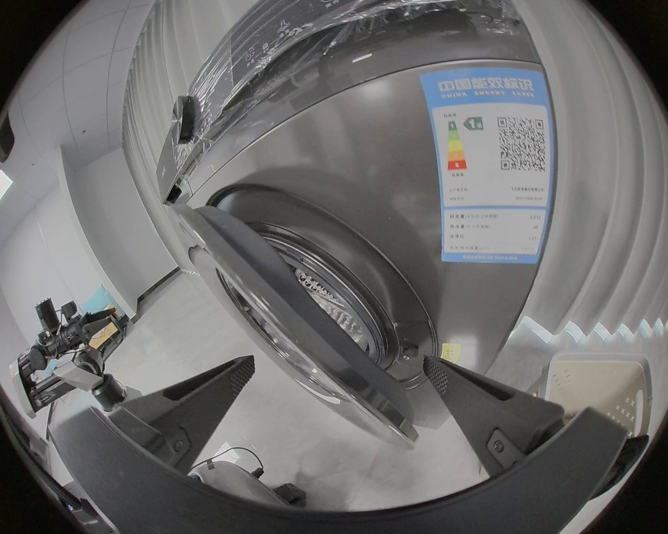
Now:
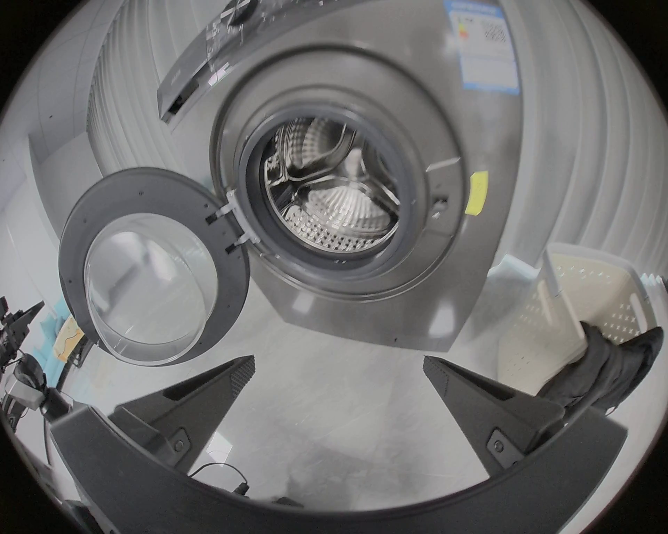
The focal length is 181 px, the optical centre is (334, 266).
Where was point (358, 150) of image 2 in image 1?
hidden
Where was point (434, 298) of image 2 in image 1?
[413, 402]
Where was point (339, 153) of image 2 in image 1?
hidden
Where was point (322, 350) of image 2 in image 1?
[319, 406]
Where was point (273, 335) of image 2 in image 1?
[278, 382]
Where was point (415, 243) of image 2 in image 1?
[389, 368]
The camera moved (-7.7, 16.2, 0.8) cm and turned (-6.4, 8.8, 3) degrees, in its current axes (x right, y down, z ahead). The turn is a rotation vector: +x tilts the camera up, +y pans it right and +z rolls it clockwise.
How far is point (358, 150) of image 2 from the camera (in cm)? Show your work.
Match in image 1: hidden, so can't triangulate
Depth ~ 44.8 cm
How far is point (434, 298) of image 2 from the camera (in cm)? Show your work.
Match in image 1: (413, 402)
Lens distortion: too large to triangulate
Depth ~ 32.8 cm
